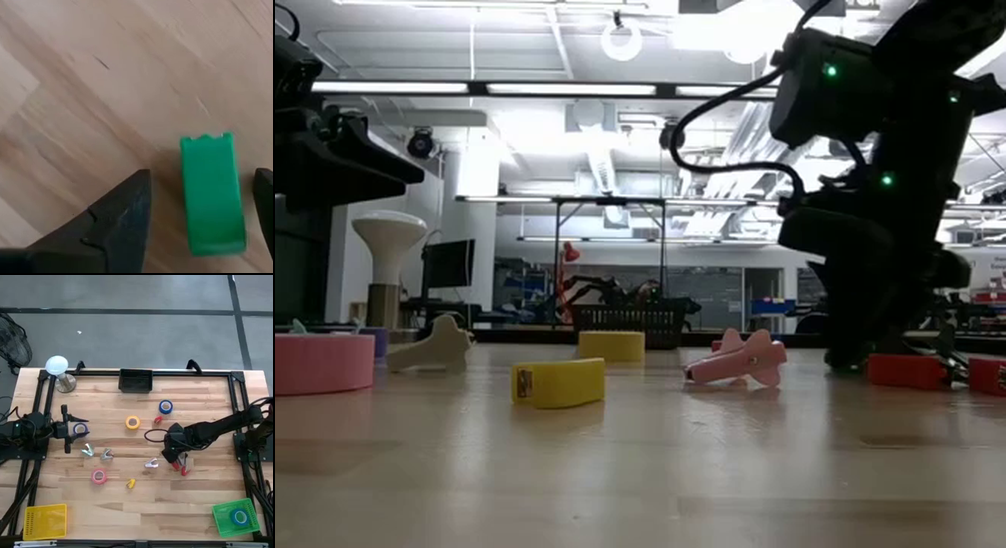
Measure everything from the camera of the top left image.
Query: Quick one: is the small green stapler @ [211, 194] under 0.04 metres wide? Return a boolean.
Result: true
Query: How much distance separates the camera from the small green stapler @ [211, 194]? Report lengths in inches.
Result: 3.8 inches
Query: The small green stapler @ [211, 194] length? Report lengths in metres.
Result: 0.038 metres
